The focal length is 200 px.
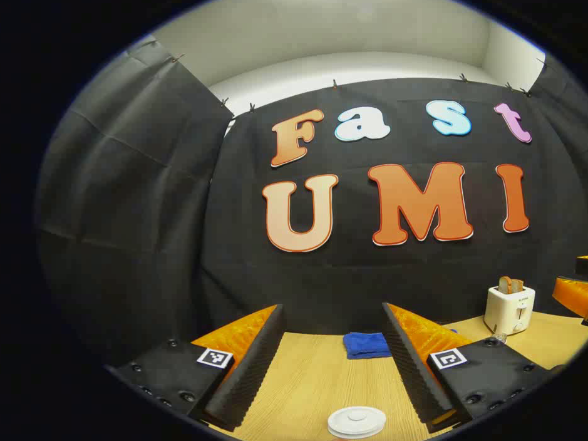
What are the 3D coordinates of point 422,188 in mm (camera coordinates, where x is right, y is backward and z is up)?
(456, -601, 133)

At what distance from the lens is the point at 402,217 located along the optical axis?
0.622 metres

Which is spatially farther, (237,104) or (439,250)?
(237,104)

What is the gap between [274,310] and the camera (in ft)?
0.458

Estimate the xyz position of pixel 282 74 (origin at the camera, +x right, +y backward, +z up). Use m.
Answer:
(-0.152, -1.084, 1.181)

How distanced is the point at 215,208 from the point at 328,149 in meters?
0.624

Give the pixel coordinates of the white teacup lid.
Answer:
[357,422]

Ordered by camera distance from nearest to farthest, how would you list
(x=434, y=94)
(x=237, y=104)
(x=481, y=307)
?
(x=481, y=307) < (x=434, y=94) < (x=237, y=104)

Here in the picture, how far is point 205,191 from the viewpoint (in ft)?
3.194

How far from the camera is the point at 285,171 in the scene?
0.871 metres

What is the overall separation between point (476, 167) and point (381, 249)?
0.550 metres

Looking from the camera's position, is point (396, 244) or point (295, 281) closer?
point (396, 244)

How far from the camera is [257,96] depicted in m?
1.155

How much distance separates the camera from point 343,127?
0.793m

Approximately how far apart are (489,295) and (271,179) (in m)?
1.044

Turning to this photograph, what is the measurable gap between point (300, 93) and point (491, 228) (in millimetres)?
1313

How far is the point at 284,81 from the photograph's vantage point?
3.590ft

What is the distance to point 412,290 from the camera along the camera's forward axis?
0.567 meters
